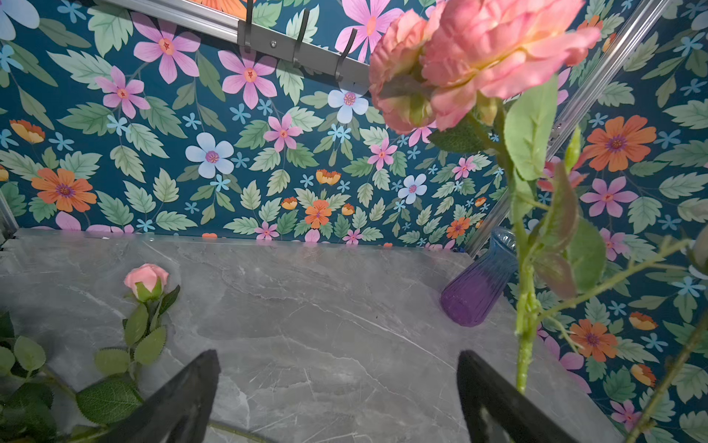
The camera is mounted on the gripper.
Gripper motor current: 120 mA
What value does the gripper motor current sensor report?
120 mA
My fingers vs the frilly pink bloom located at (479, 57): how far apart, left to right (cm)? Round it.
6 right
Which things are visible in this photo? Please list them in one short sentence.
The photo shows pink flowers with green stems and leaves, a purple vessel, a grey marbled surface, metal rails, floral-patterned walls and two dark gripper fingers.
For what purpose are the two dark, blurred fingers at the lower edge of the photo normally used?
Gripping and holding objects
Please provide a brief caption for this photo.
Pink flowers and a purple vessel before floral wallpaper
